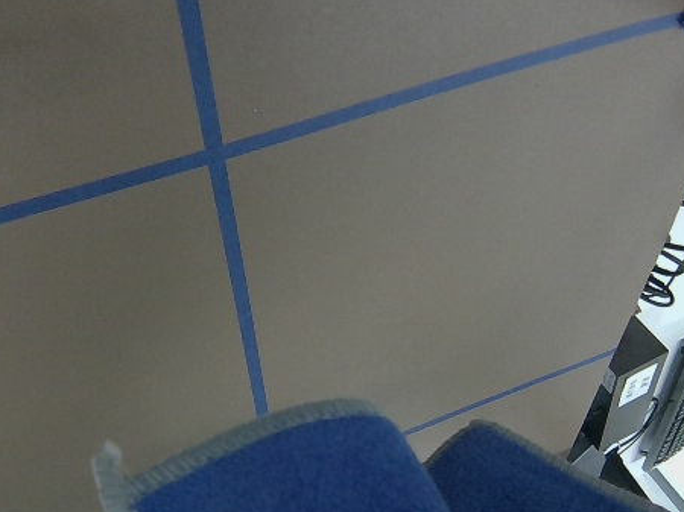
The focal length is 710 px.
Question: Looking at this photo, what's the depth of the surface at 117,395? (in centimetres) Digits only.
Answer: 48.5

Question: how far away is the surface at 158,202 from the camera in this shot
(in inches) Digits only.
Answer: 15.5

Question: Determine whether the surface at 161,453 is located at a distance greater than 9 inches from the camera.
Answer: Yes

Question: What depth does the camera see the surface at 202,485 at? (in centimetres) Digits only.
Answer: 17.8

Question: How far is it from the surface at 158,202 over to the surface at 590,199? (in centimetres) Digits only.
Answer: 34.9

